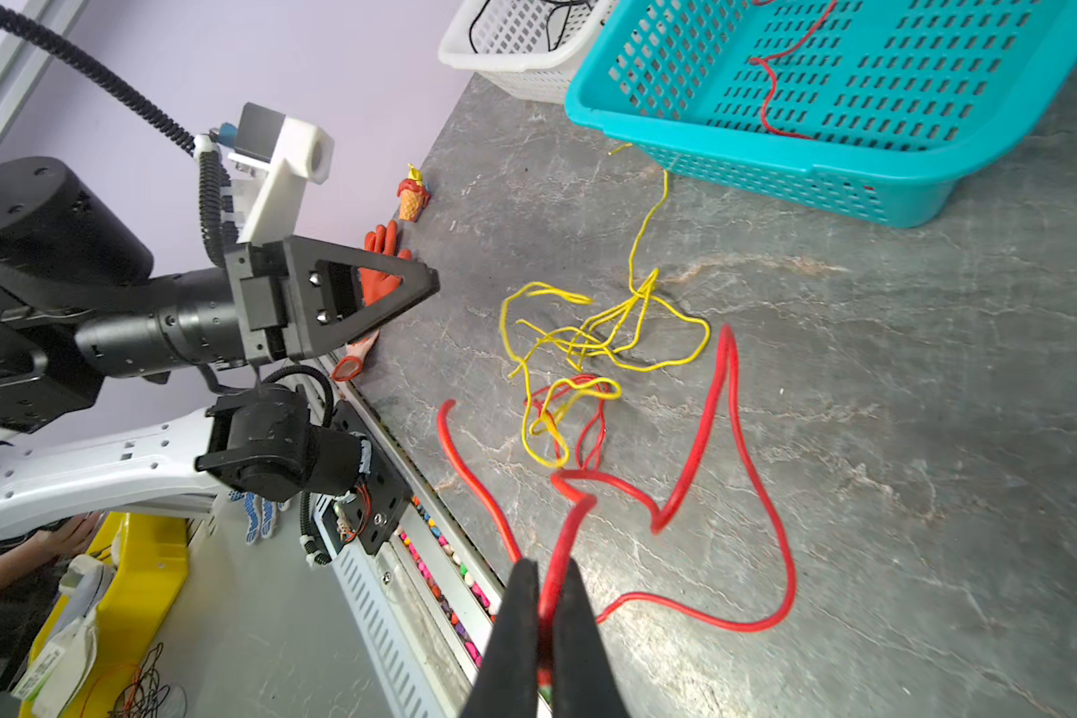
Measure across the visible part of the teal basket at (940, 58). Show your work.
Actual size ≈ 25.5 cm
Edge pixels: (571, 85), (1060, 85)
Size in the image = 1060 − 571 = 489 px
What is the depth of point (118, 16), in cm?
49.2
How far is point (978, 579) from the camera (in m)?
0.20
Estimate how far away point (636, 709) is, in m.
0.26
